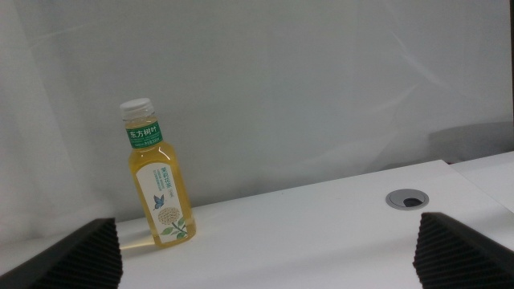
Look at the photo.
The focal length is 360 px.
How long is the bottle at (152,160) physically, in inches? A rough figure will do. approx. 8 inches
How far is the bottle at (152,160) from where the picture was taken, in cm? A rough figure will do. approx. 48 centimeters
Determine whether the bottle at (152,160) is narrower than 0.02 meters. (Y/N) N
